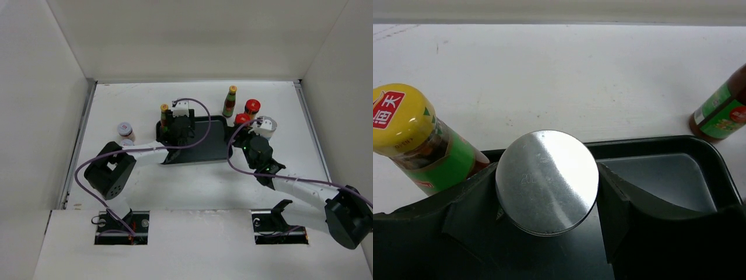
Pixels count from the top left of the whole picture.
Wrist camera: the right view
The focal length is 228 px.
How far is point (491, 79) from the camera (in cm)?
35.1
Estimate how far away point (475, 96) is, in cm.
33.6
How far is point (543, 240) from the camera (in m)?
0.251
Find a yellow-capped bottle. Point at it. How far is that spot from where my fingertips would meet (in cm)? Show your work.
Where the fingertips would meet: pixel (547, 168), depth ~ 14.9 cm
Yellow-capped bottle: pixel (408, 136), depth ~ 9.7 cm
Forward = object depth - fingertip depth = 9.7 - 14.9 = -5.2 cm
Right of the fingertips ~ -5.8 cm
Down from the fingertips ~ -1.9 cm
Distance = sqrt(forward**2 + right**2 + down**2) = sqrt((-5.2)**2 + (-5.8)**2 + (-1.9)**2) = 8.0 cm
